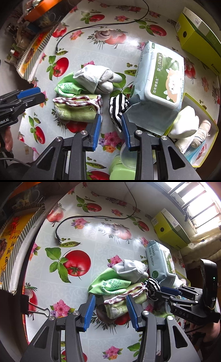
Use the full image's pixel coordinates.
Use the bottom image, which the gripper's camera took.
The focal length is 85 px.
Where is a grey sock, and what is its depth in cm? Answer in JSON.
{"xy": [131, 269], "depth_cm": 18.7}
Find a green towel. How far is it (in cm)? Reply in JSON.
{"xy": [121, 304], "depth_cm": 17.0}
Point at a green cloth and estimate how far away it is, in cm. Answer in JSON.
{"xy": [110, 284], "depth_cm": 18.0}
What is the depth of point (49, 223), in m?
0.165
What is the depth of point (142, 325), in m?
0.065
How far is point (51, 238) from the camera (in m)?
0.175
